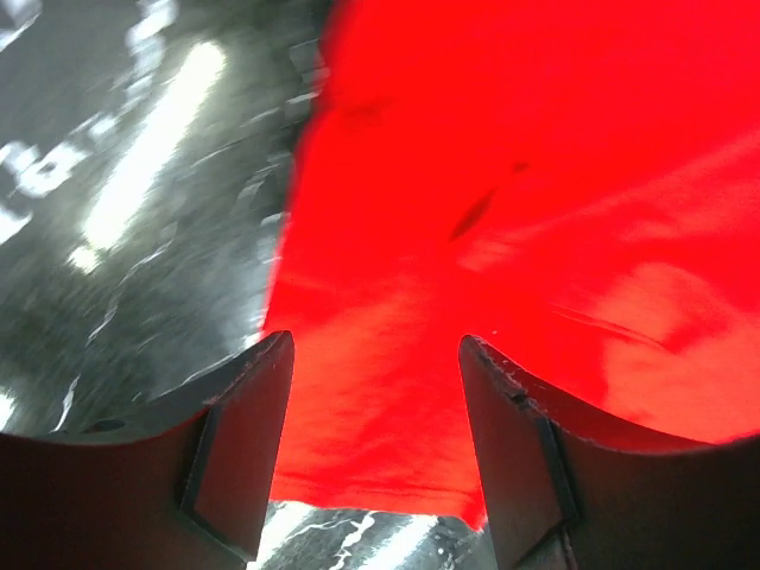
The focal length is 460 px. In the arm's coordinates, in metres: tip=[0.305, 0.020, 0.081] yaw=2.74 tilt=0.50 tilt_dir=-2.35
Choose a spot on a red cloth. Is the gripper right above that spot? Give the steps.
Red cloth: at (529, 175)
Spot straight below the gripper: (347, 271)
Gap right in the picture ≈ 0.079 m
Gap up in the picture ≈ 0.044 m
Picture right, in the arm's axes = (cos(yaw), sin(yaw)) = (cos(2.74), sin(2.74)) = (-0.920, 0.391)
Picture up, in the arm's axes = (-sin(yaw), cos(yaw)) = (-0.391, -0.920)
Move = gap right × picture right + gap up × picture up = 0.079 × (-0.920, 0.391) + 0.044 × (-0.391, -0.920) = (-0.090, -0.010) m
Target = tip + move = (0.305, 0.020) + (-0.090, -0.010) = (0.215, 0.010) m
Distance to move = √((-0.090)² + (-0.010)²) = 0.091 m
Lined up (within 0.02 m)? 0.091 ≥ 0.02, so no
